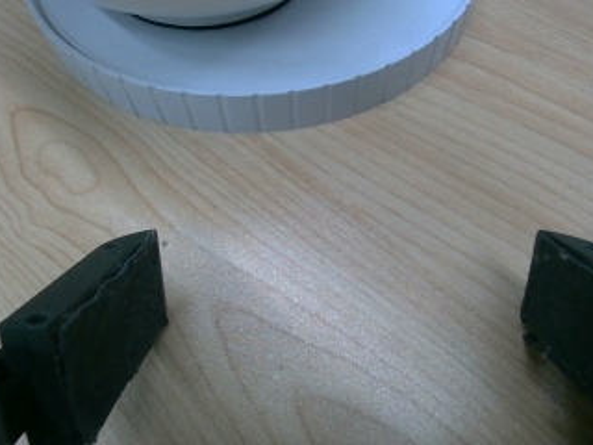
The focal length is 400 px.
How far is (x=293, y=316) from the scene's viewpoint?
9.7cm

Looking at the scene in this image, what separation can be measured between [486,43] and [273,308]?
11.9 centimetres

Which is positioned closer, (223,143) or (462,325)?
(462,325)

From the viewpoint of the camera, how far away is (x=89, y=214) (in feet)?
0.370

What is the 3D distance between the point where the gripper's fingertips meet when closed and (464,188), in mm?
39

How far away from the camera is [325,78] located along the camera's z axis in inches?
4.53

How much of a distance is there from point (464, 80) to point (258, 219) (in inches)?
3.30

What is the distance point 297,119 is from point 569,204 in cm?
8.1

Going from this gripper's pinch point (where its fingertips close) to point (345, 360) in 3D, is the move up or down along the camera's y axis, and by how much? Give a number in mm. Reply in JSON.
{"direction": "down", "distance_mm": 25}

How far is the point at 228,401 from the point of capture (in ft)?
0.292

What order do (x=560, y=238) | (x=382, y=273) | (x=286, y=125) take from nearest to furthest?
1. (x=560, y=238)
2. (x=382, y=273)
3. (x=286, y=125)

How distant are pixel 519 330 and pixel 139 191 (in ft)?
0.347

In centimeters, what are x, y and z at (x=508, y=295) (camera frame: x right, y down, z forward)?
(5.3, 1.8, 9.8)

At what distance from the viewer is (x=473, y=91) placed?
5.10 inches

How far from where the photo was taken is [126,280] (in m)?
0.072

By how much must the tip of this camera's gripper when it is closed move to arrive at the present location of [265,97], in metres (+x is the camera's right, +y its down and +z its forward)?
(-0.021, -0.041, 0.001)

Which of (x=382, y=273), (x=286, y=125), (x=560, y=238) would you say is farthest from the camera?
(x=286, y=125)

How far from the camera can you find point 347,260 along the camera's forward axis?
10.4cm

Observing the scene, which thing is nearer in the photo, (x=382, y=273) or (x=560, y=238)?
(x=560, y=238)

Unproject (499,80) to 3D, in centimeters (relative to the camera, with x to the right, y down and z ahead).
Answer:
(6.8, -4.7, 13.1)

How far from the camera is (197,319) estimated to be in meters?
0.098

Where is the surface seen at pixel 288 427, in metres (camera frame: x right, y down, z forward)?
(-0.002, 0.044, 0.086)

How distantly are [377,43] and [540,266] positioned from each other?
0.268 feet

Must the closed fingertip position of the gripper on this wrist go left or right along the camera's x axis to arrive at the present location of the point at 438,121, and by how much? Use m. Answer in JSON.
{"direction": "right", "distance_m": 0.032}

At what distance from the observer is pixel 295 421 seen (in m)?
0.087

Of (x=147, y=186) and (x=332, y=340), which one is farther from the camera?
(x=147, y=186)
